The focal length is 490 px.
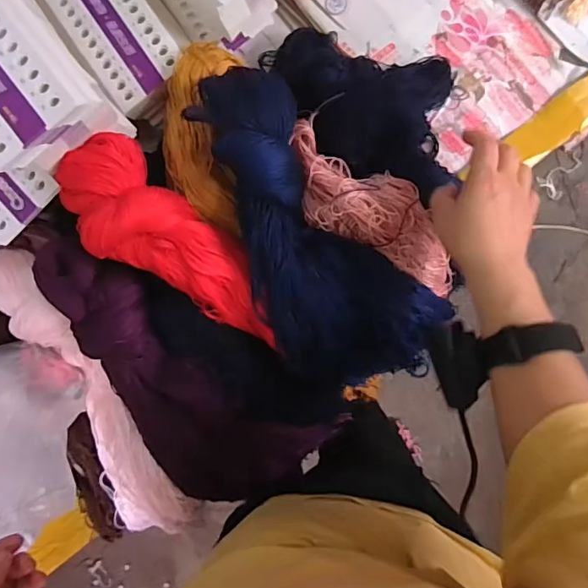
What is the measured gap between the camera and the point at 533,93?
0.54m

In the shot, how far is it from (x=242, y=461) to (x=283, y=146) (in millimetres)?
330

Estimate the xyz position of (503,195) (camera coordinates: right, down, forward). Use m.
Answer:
(0.172, -0.083, 0.412)

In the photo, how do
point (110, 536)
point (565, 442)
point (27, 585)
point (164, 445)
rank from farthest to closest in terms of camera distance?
point (110, 536) → point (164, 445) → point (27, 585) → point (565, 442)

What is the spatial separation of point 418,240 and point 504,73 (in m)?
0.22

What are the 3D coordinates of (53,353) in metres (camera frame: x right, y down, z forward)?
(-0.252, 0.061, 0.511)

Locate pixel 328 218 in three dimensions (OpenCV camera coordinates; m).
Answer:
(0.033, -0.076, 0.486)

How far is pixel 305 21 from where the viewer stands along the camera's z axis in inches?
20.98

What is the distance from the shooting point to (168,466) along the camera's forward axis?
0.53 meters

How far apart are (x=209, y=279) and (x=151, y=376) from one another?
0.396 ft

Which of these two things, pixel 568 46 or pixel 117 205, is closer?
pixel 117 205

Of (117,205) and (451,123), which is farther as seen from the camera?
(451,123)

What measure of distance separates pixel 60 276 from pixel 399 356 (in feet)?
1.14

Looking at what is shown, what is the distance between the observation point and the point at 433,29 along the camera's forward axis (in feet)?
1.75

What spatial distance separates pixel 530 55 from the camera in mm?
531

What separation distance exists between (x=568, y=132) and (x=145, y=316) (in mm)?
492

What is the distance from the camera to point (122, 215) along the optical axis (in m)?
0.42

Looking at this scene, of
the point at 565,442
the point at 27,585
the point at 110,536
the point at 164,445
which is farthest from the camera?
the point at 110,536

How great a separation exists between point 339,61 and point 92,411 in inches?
18.04

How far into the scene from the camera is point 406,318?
1.696 ft

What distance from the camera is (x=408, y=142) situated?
49.2 cm

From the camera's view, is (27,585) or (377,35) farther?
(377,35)

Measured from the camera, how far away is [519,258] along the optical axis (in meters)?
0.41
